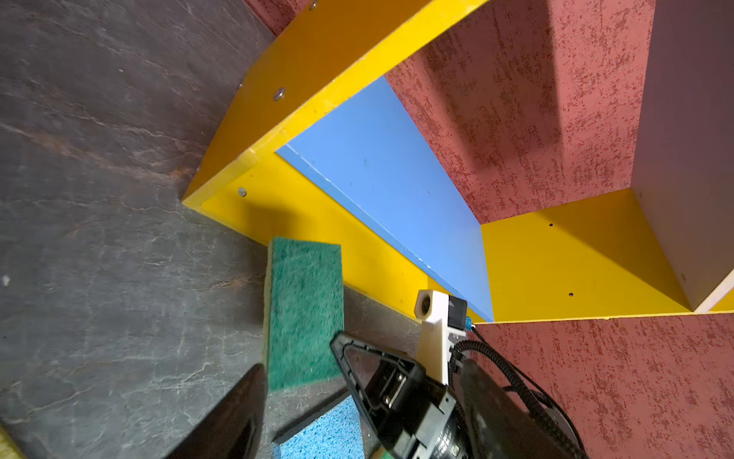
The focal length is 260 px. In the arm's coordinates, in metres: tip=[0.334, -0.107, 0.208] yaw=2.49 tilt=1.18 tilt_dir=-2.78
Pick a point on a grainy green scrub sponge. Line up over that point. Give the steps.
Grainy green scrub sponge: at (304, 284)
Spot straight below the gripper: (160, 368)
Offset right in the picture ~ 0.069 m
Offset up in the picture ~ 0.063 m
Picture right, in the arm's axes = (cos(yaw), sin(yaw)) = (cos(2.49), sin(2.49)) = (-0.795, 0.606)
Picture up, in the arm's axes = (-sin(yaw), cos(yaw)) = (-0.606, -0.795)
Move = offset right * picture right + offset up * picture up = 0.069 * (-0.795, 0.606) + 0.063 * (-0.606, -0.795) = (-0.093, -0.008) m
Target = tip + move = (0.334, -0.107) + (-0.093, -0.008) = (0.241, -0.115) m
Length of the move = sqrt((-0.093)**2 + (-0.008)**2) = 0.093 m
Lined up already (within 0.02 m)? 0.093 >= 0.02, so no
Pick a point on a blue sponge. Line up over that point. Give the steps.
Blue sponge: at (330, 437)
Spot straight below the gripper: (160, 368)
Offset right in the picture ~ 0.183 m
Offset up in the picture ~ -0.073 m
Picture right, in the arm's axes = (cos(yaw), sin(yaw)) = (cos(2.49), sin(2.49)) = (-0.795, 0.606)
Picture up, in the arm's axes = (-sin(yaw), cos(yaw)) = (-0.606, -0.795)
Move = offset right * picture right + offset up * picture up = 0.183 * (-0.795, 0.606) + (-0.073) * (-0.606, -0.795) = (-0.101, 0.169) m
Target = tip + move = (0.334, -0.107) + (-0.101, 0.169) = (0.233, 0.062) m
Length of the move = sqrt((-0.101)**2 + 0.169**2) = 0.197 m
Lined up already (within 0.02 m)? 0.197 >= 0.02, so no
